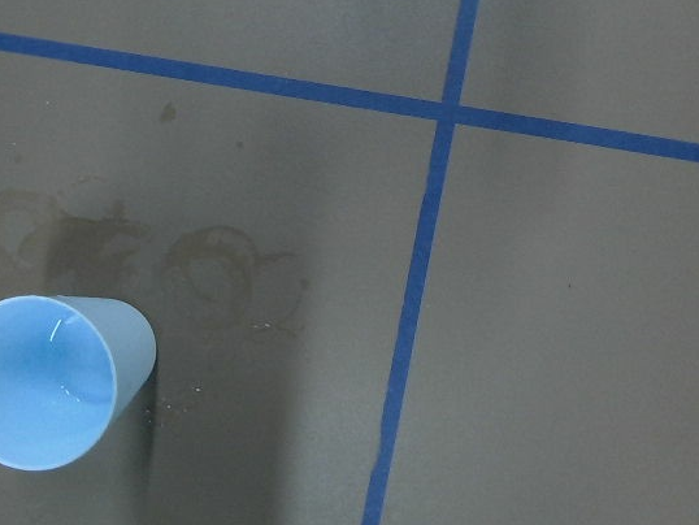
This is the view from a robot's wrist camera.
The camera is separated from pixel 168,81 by 0.33 m.
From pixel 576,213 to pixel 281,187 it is 0.16 m.
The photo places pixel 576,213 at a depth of 0.33 m.
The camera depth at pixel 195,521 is 0.35 m.
